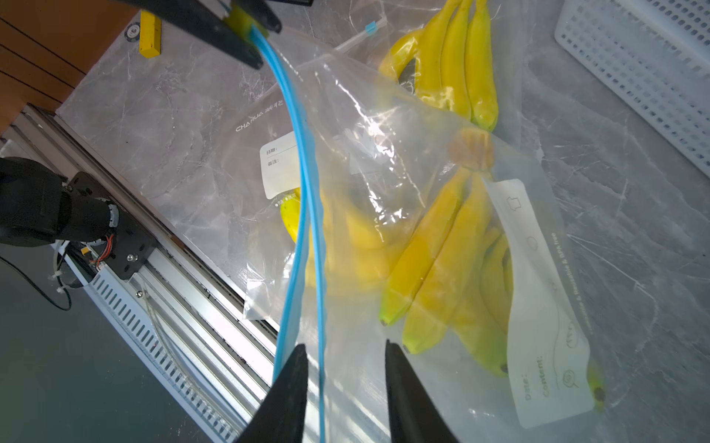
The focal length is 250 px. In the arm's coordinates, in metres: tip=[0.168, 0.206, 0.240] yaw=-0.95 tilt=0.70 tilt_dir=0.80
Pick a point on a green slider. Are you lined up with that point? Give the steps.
Green slider: pixel (240, 19)
Where the gripper would land if lowered vertically: (375, 301)
Offset right in the image ≈ -0.031 m
Offset up in the image ≈ 0.106 m
Image right, in the arm's axes = (cos(yaw), sin(yaw)) = (cos(-0.95), sin(-0.95)) = (0.582, -0.813)
Image up, in the arm's axes = (-sin(yaw), cos(yaw)) = (0.813, 0.582)
Move = offset right * image right + offset up * image up = -0.031 * (0.582, -0.813) + 0.106 * (0.813, 0.582) = (0.068, 0.087) m
New position = tip + move = (0.168, 0.206) + (0.068, 0.087) = (0.236, 0.293) m
Distance to move = sqrt(0.068^2 + 0.087^2) = 0.110 m
Lined up (within 0.02 m)? 0.110 >= 0.02, so no
